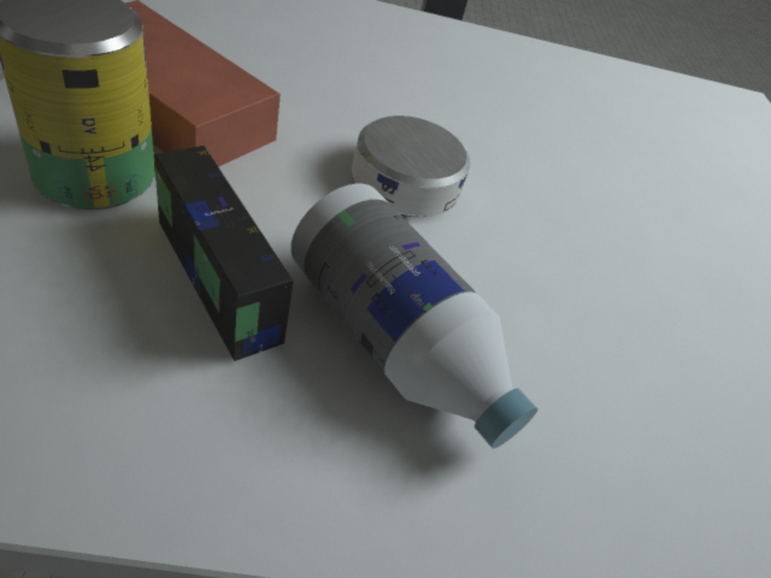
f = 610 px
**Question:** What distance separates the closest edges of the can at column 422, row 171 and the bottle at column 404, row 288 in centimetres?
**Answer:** approx. 4.2 cm

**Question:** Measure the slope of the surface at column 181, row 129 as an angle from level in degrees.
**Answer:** approx. 90°

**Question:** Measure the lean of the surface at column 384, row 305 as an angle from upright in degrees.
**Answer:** approx. 39°

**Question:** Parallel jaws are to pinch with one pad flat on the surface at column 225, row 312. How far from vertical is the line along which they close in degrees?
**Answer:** approx. 90°

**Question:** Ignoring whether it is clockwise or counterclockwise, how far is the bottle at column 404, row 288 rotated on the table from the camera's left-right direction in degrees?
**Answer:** approx. 53°

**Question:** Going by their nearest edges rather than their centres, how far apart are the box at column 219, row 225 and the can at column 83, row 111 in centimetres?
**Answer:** approx. 2.4 cm

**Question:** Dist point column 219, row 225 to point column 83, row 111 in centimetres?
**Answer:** approx. 10.0 cm

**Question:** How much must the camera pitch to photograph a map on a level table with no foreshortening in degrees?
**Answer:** approx. 44°

